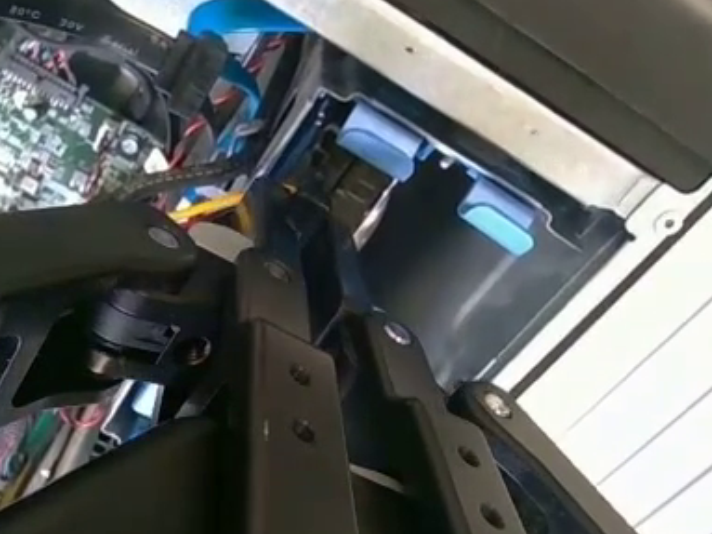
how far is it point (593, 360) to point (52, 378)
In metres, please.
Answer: About 0.325 m
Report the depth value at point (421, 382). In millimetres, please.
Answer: About 113 mm
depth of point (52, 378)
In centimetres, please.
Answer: About 9.6 cm
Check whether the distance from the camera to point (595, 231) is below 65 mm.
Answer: No
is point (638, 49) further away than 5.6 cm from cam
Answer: Yes
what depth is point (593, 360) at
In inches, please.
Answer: About 14.9 in
